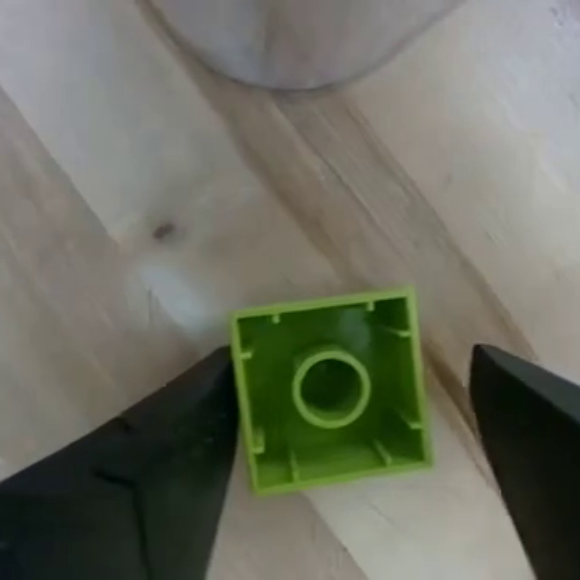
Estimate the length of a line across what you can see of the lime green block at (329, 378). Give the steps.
Physical span ≈ 3.5 cm
Endpoints: (320, 300), (343, 481)
Span in pixels = √((343 − 320)² + (481 − 300)²) = 182 px
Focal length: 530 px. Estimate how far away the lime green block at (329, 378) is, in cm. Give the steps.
Distance = focal length × physical span ÷ span in pixels = 530 × 3.5 ÷ 182 = 10.2 cm
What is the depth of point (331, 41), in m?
0.108
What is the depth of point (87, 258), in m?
0.103
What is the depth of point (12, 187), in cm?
10.1
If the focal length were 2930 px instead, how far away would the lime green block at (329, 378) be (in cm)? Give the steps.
Distance = focal length × physical span ÷ span in pixels = 2930 × 3.5 ÷ 182 = 56.3 cm
